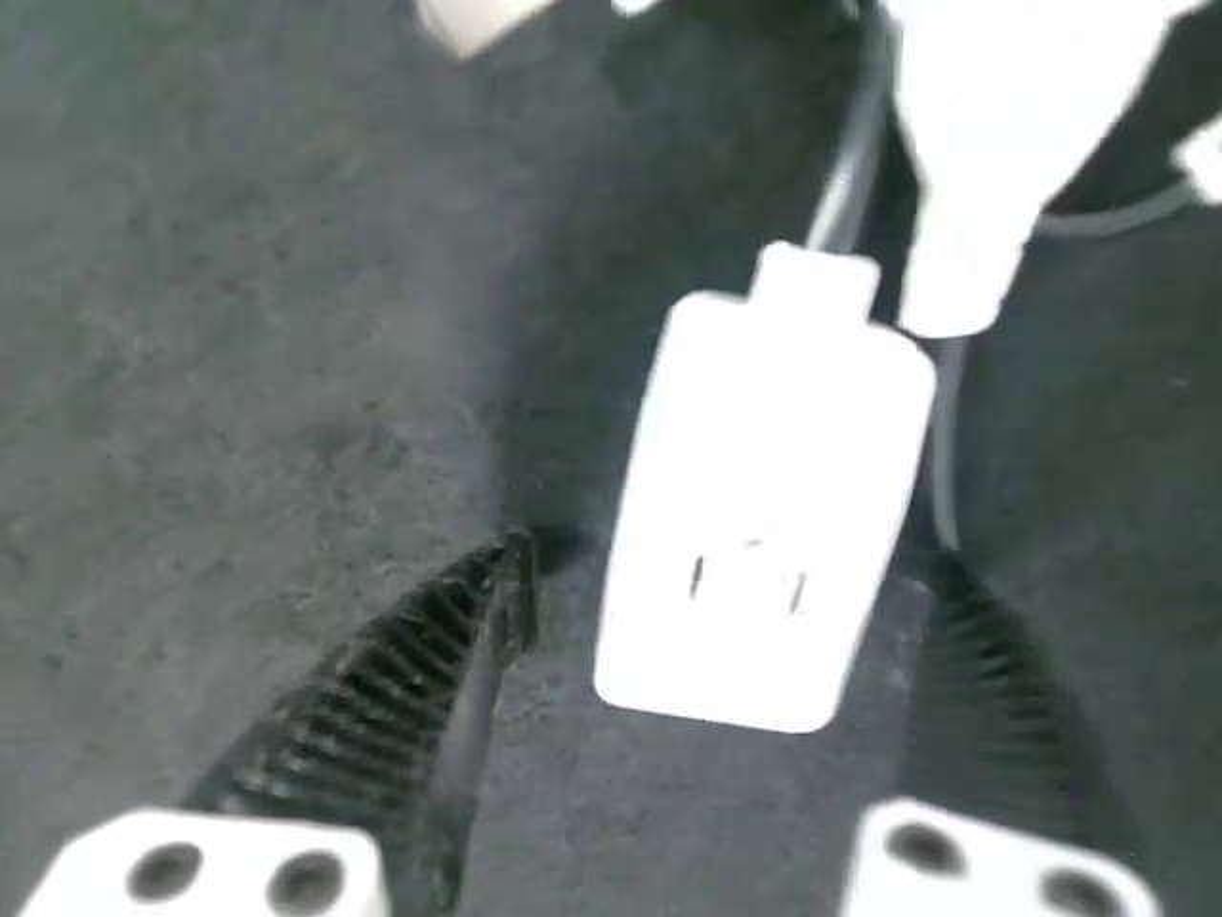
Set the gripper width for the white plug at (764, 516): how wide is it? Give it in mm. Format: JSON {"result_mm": 30}
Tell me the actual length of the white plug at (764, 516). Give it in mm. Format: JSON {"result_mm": 56}
